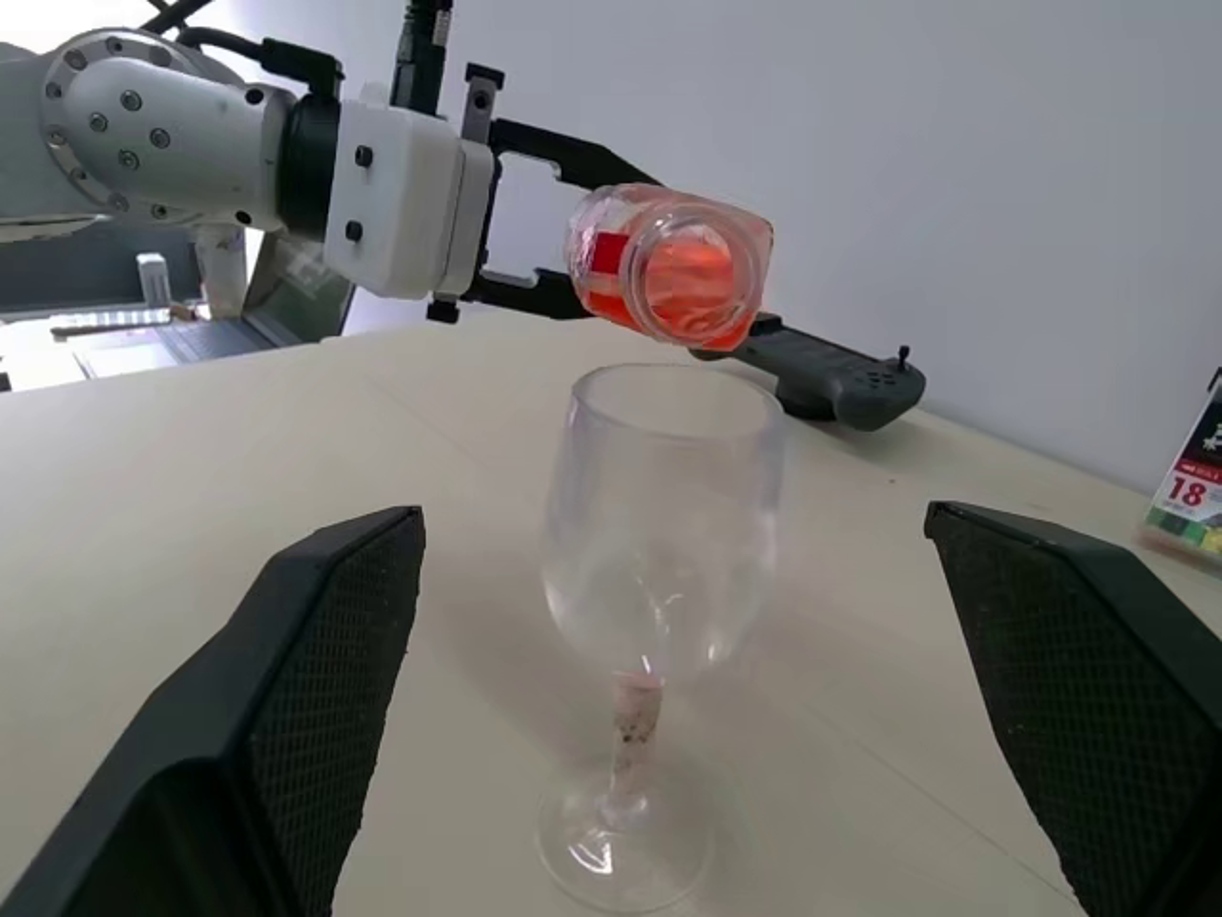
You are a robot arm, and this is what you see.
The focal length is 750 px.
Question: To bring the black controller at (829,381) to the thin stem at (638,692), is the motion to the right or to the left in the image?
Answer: left

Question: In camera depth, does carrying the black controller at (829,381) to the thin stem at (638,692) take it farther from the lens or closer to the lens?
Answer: closer

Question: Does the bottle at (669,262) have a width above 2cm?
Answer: yep

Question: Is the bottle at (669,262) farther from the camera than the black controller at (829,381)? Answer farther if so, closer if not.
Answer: closer

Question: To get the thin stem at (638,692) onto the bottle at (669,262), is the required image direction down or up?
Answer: up

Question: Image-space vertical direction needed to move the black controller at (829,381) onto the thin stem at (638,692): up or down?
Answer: down

